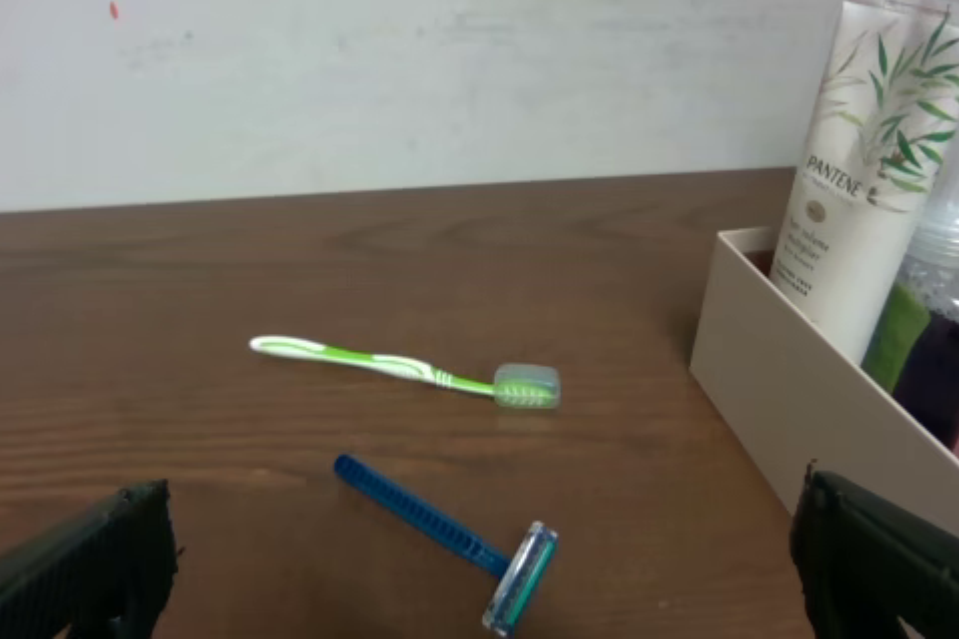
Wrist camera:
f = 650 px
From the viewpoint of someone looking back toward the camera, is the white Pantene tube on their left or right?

left

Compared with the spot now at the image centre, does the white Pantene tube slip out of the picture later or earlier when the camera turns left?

earlier

